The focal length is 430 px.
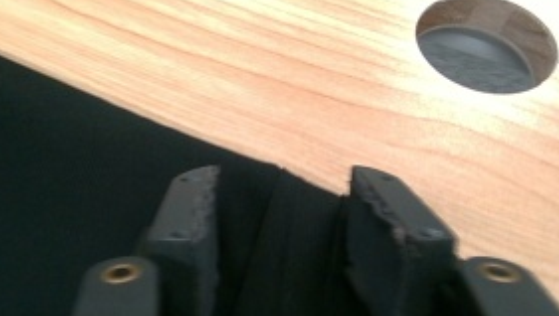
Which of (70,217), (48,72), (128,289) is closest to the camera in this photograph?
(128,289)

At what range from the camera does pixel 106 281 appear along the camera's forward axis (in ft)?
0.207

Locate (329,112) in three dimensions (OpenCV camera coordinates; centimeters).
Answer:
(1.7, -1.6, 15.3)

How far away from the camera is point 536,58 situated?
0.551 ft

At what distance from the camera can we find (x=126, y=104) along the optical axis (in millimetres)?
154

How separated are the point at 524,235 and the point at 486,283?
7.7 centimetres

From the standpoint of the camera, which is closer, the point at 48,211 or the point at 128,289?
the point at 128,289

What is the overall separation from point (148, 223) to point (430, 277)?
74mm

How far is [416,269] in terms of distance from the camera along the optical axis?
0.072 metres

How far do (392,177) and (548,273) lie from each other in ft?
0.216

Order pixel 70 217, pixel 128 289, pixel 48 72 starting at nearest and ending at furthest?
pixel 128 289
pixel 70 217
pixel 48 72

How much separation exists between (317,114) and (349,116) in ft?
0.036

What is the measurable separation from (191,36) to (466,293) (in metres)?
0.140

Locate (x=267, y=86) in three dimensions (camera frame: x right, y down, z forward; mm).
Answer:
(-5, -26, 159)

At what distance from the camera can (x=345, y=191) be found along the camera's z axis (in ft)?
0.430

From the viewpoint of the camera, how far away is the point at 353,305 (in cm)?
9.7

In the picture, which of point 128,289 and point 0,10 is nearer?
point 128,289

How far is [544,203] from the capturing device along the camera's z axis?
0.137m

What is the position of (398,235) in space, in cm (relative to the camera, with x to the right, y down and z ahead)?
(2.0, 1.3, 7.5)

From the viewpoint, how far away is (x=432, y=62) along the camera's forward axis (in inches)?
6.56

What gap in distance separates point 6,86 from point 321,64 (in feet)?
0.383

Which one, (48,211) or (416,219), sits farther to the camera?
(48,211)

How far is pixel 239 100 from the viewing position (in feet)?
0.510
